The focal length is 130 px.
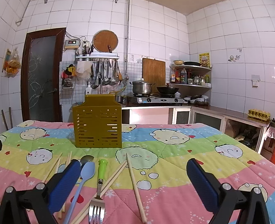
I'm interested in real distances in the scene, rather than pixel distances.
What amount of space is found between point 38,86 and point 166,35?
2.248 meters

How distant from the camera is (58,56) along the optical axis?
4.563ft

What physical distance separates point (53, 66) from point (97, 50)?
0.662 meters

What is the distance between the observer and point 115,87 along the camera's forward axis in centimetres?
175.4

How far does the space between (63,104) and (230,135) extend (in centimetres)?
216.8

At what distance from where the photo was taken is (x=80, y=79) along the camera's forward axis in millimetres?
1575

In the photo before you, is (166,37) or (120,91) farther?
(166,37)

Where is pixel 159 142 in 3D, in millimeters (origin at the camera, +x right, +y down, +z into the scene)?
(76, 103, 420)

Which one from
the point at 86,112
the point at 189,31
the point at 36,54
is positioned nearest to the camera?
the point at 86,112

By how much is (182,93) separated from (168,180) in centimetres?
221.9

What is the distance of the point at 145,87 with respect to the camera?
1552mm

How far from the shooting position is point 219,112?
1289mm

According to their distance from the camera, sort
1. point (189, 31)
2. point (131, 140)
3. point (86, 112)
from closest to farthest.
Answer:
point (86, 112) < point (131, 140) < point (189, 31)

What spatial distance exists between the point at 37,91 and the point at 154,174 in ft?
6.051

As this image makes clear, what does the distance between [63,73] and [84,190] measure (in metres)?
1.650

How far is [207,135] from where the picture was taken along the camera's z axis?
1.496 ft

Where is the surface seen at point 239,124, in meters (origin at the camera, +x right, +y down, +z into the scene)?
(1.292, 0.127, 1.243)

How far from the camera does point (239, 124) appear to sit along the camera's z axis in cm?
124.4

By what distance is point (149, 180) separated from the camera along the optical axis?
0.233m

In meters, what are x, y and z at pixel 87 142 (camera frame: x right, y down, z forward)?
(-0.158, 0.093, 0.371)

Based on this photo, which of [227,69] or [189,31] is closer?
[227,69]

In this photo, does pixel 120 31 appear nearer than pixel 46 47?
No

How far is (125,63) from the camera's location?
178.8cm
